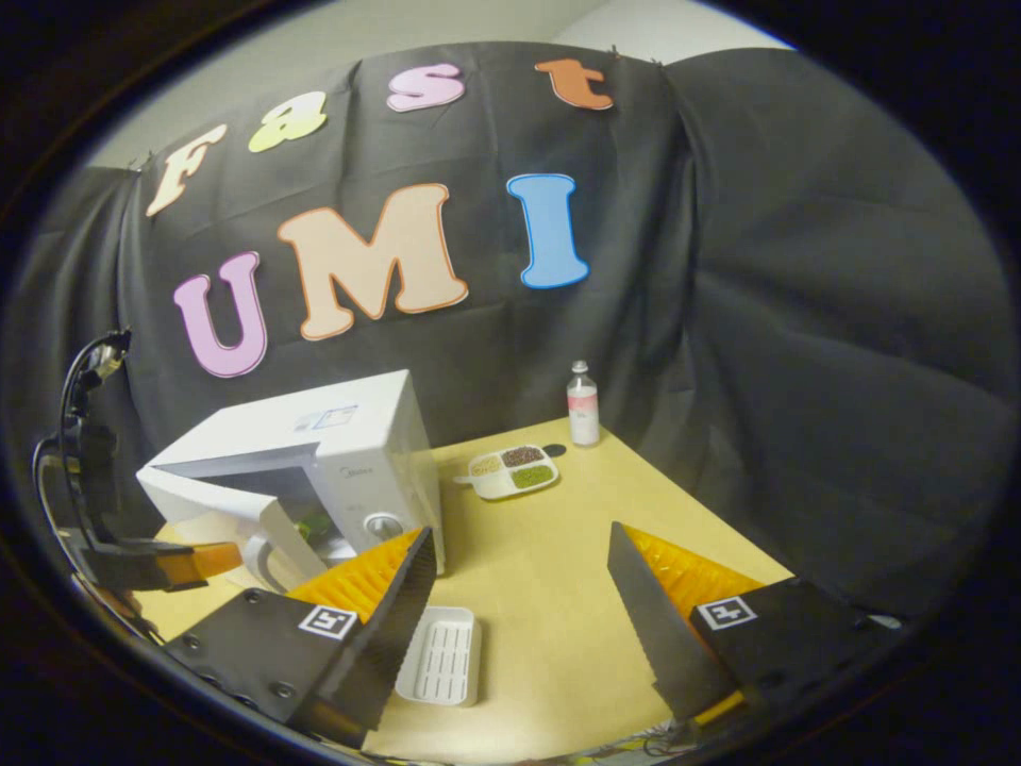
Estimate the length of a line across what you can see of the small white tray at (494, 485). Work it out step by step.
Real size: about 17.4 cm
Edge pixels: (461, 484), (552, 461)
Size in pixels = sqrt((552 - 461)^2 + (484 - 461)^2) = 94 px
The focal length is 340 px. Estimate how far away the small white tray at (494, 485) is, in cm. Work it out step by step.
Depth = focal length * real size / size in pixels = 340 * 17.4 / 94 = 62.9 cm
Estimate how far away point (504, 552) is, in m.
0.42
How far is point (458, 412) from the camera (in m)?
0.74
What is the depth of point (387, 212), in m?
0.56
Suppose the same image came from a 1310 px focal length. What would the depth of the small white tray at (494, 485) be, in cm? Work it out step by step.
Depth = focal length * real size / size in pixels = 1310 * 17.4 / 94 = 242.5 cm
